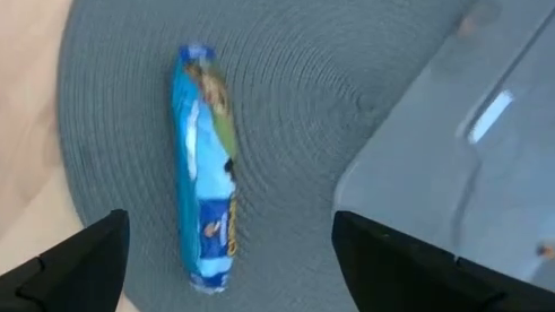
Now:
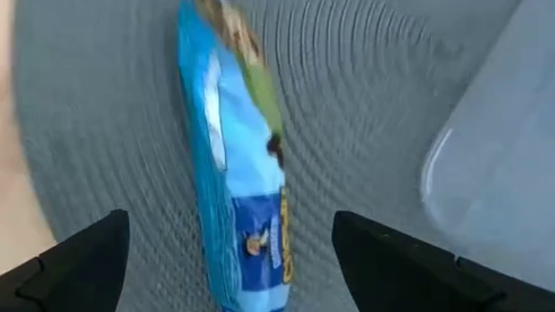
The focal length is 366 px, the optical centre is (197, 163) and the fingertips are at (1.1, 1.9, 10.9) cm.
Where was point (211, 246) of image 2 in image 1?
[184, 229]
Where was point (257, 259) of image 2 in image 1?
[211, 239]
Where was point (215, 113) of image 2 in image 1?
[192, 142]
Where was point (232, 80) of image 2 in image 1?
[205, 121]
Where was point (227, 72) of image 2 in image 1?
[203, 116]
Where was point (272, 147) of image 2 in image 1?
[228, 167]
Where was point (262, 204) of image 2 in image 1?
[218, 205]
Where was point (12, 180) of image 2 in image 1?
[51, 173]
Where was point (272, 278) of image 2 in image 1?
[220, 252]
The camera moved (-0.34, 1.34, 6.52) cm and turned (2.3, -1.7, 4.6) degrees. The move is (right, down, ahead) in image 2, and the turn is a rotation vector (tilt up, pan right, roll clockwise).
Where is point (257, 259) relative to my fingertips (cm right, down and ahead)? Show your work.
Match in image 1: (211, 239)
Lens distortion: small
Without the rotation = (211, 239) rotated by (-2.3, 1.7, -4.6) degrees = (229, 253)
Disparity in x = 229 − 257 = -28 px
Pixels from centre = 229 − 197 = 32 px
Depth = (focal length × move right − pixels from centre × move ahead) ÷ disparity = (366 × (-0.34) − 32 × 6.52) ÷ (-28) = (-124.44 − 208.64) ÷ (-28) = -333.08 ÷ (-28) = 11.9 cm
Right of the camera = (x − centre x) × depth ÷ focal length = (257 − 197) × 11.9 ÷ 366 = 2.0 cm
Down from the camera = (y − centre y) × depth ÷ focal length = (259 − 163) × 11.9 ÷ 366 = 3.1 cm
From the fingertips = (right, down, depth) − fingertips = (2.0, 3.1, 11.9) − (1.1, 1.9, 10.9) = (0.9, 1.2, 1.0) cm
Between the fingers? maybe
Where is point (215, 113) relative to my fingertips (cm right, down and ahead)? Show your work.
Match in image 1: (192, 142)
Lens distortion: small
Without the rotation = (192, 142) rotated by (-2.3, 1.7, -4.6) degrees = (202, 157)
Disparity in y = 157 − 113 = 44 px
Pixels from centre = 157 − 163 = -6 px
Depth = (focal length × move down − pixels from centre × move ahead) ÷ disparity = (366 × 1.34 − (-6) × 6.52) ÷ 44 = (490.44 − (-39.12)) ÷ 44 = 529.56 ÷ 44 = 12.0 cm
Right of the camera = (x − centre x) × depth ÷ focal length = (215 − 197) × 12.0 ÷ 366 = 0.6 cm
Down from the camera = (y − centre y) × depth ÷ focal length = (113 − 163) × 12.0 ÷ 366 = -1.6 cm
From the fingertips = (right, down, depth) − fingertips = (0.6, -1.6, 12.0) − (1.1, 1.9, 10.9) = (-0.5, -3.5, 1.1) cm
Between the fingers? no
